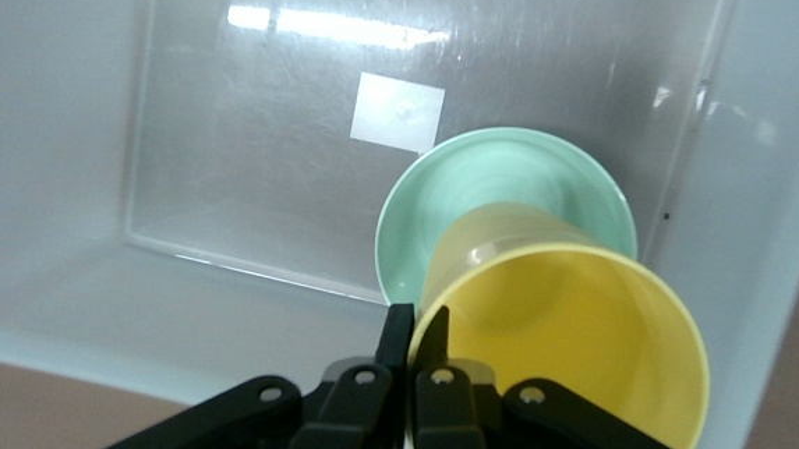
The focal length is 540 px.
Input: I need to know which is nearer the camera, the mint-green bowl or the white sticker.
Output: mint-green bowl
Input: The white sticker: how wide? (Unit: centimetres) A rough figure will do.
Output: 4
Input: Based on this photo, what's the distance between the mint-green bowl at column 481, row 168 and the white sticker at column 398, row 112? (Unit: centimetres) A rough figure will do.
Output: 7
